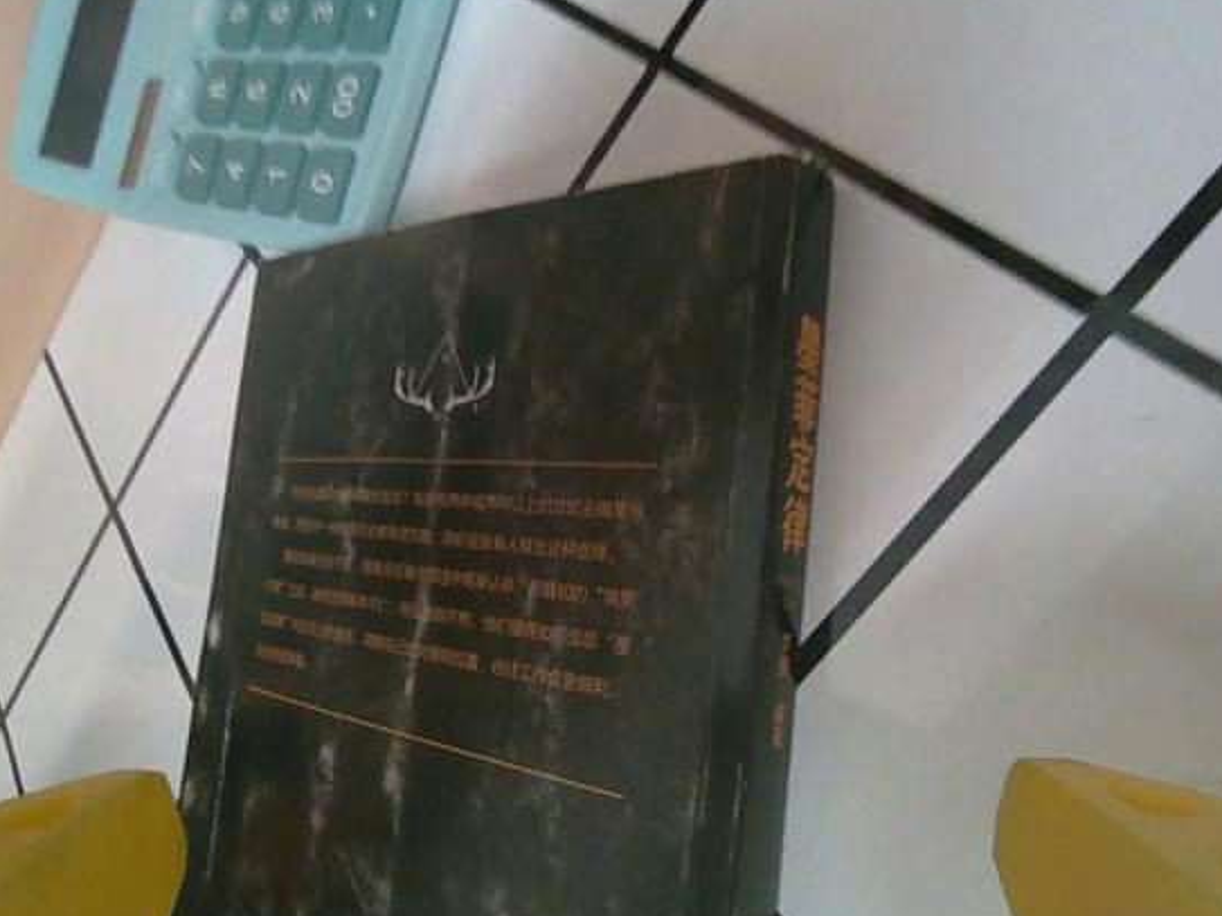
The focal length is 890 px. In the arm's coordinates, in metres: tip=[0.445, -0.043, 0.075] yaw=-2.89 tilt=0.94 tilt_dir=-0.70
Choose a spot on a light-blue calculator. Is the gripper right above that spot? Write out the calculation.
Light-blue calculator: at (241, 70)
Spot straight below the gripper: (820, 779)
Offset right in the image ≈ -0.135 m
Offset up in the image ≈ 0.181 m
Image right, in the arm's axes = (cos(yaw), sin(yaw)) = (cos(-2.89), sin(-2.89)) = (-0.969, -0.249)
Image up, in the arm's axes = (-sin(yaw), cos(yaw)) = (0.249, -0.969)
Move = offset right × image right + offset up × image up = -0.135 × (-0.969, -0.249) + 0.181 × (0.249, -0.969) = (0.176, -0.142) m
Goal = tip + move = (0.445, -0.043) + (0.176, -0.142) = (0.621, -0.185) m
Distance to move = √(0.176² + (-0.142)²) = 0.226 m
Lined up (within 0.02 m)? 0.226 ≥ 0.02, so no
